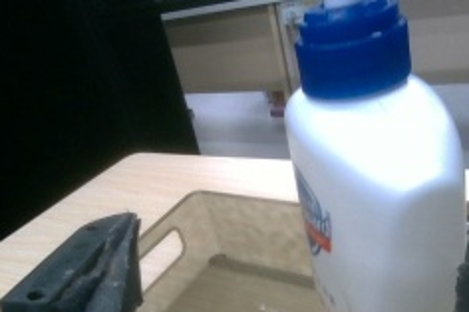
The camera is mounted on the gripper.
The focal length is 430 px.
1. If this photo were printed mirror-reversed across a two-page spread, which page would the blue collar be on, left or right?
Left.
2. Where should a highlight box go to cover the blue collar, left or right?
Right.
